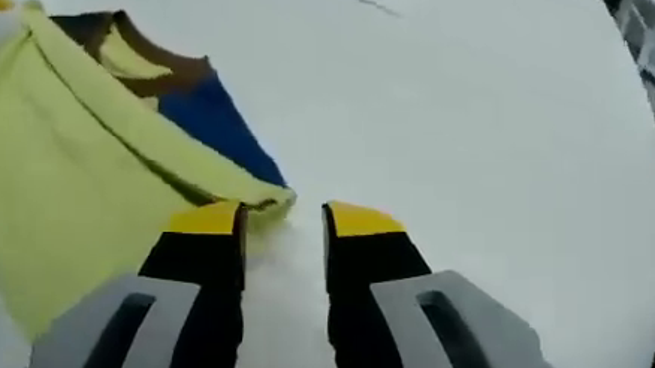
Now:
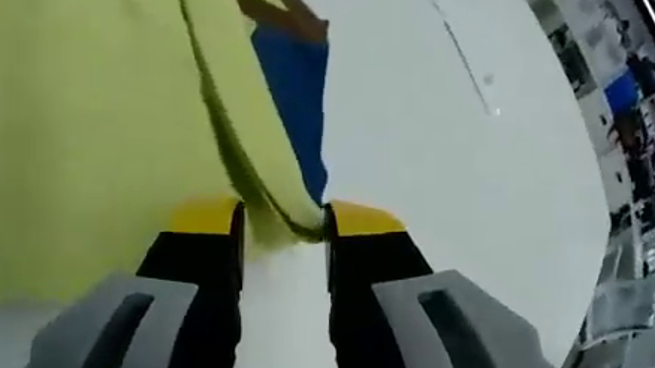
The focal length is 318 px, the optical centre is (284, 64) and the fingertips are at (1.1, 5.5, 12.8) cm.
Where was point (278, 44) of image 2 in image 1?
[180, 100]
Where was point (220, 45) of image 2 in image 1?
[139, 129]
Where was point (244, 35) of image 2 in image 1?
[152, 111]
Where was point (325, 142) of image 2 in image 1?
[259, 141]
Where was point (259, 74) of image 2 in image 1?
[179, 130]
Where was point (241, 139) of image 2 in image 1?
[191, 182]
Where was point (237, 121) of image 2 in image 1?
[179, 172]
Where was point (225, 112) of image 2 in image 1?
[168, 171]
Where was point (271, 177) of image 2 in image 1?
[228, 192]
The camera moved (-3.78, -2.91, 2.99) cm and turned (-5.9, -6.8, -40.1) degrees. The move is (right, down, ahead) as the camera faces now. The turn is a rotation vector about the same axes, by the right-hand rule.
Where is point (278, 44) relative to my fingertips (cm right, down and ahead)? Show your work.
Match in image 1: (180, 100)
Lens distortion: too large to triangulate
Depth by eye ≈ 19.3 cm
Right of the camera = (x - centre x) × depth / focal length = (278 - 284) × 19.3 / 318 = -0.4 cm
Down from the camera = (y - centre y) × depth / focal length = (44 - 64) × 19.3 / 318 = -1.2 cm
From the fingertips = (right, down, depth) - fingertips = (-0.4, -1.2, 19.3) - (1.1, 5.5, 12.8) = (-1.5, -6.7, 6.5) cm
Between the fingers? no
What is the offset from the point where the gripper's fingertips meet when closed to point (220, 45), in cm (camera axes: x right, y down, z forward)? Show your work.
Match in image 1: (139, 129)
Lens distortion: too large to triangulate
Depth by eye ≈ 17.2 cm
Right of the camera = (x - centre x) × depth / focal length = (220 - 284) × 17.2 / 318 = -3.5 cm
Down from the camera = (y - centre y) × depth / focal length = (45 - 64) × 17.2 / 318 = -1.0 cm
From the fingertips = (right, down, depth) - fingertips = (-3.5, -1.0, 17.2) - (1.1, 5.5, 12.8) = (-4.6, -6.5, 4.4) cm
Between the fingers? no
